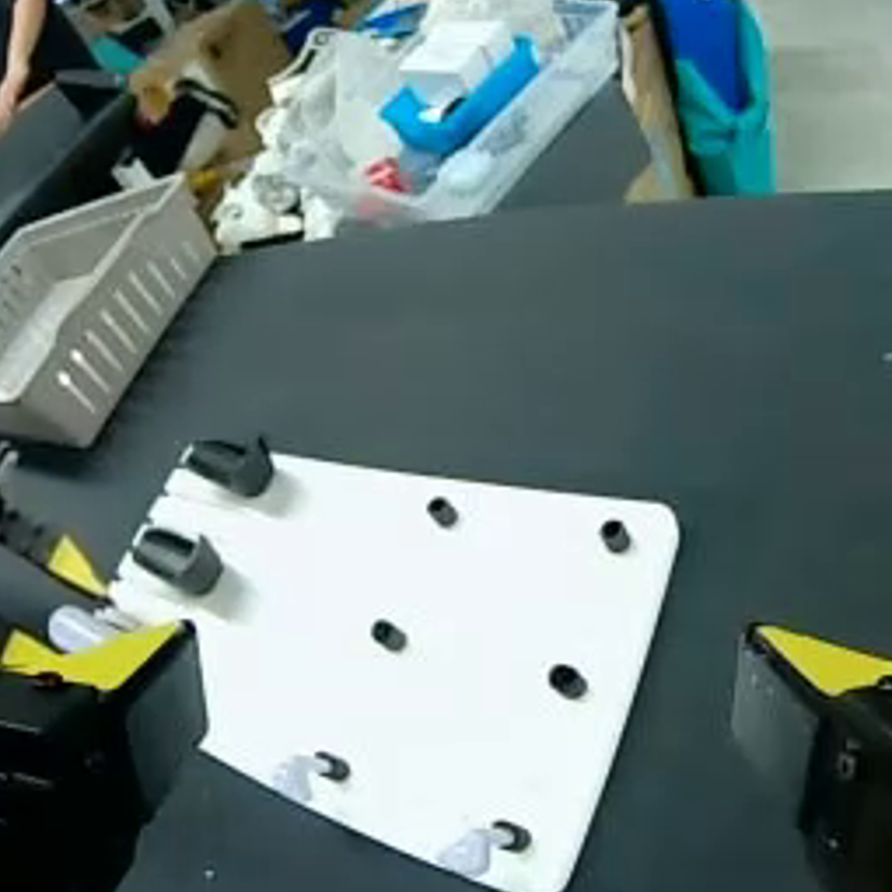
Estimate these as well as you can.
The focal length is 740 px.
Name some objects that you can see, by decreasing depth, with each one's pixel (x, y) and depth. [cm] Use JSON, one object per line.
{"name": "black knob", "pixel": [246, 470], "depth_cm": 36.1}
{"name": "black knob", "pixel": [190, 564], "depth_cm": 32.4}

